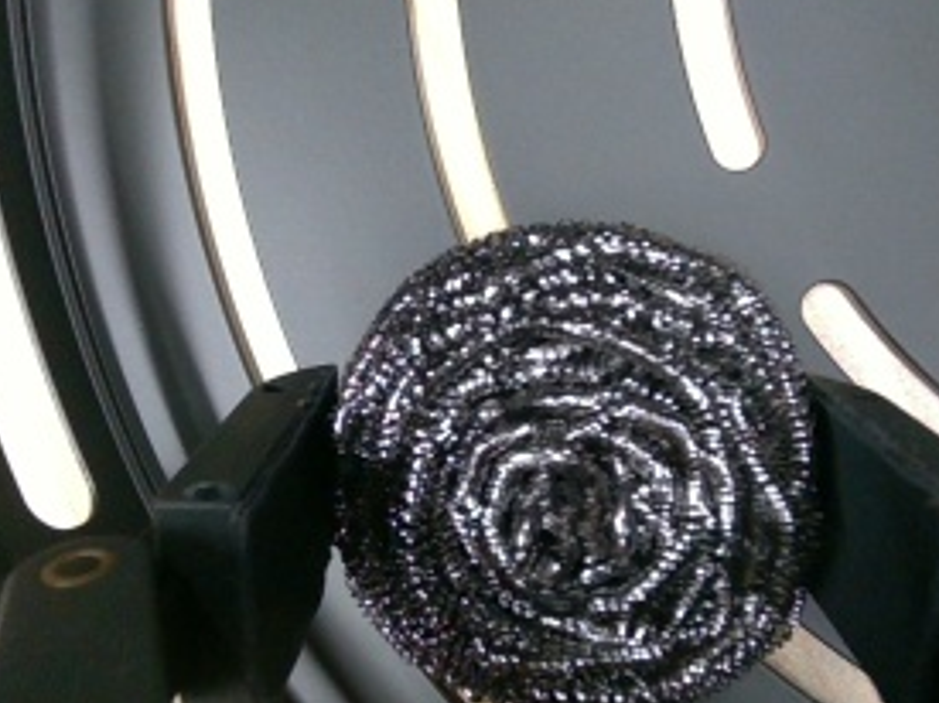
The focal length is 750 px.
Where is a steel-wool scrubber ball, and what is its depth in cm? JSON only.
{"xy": [571, 424], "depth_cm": 6.6}
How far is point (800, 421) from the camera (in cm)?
6.9
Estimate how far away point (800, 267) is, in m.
0.11
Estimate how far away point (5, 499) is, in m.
0.13
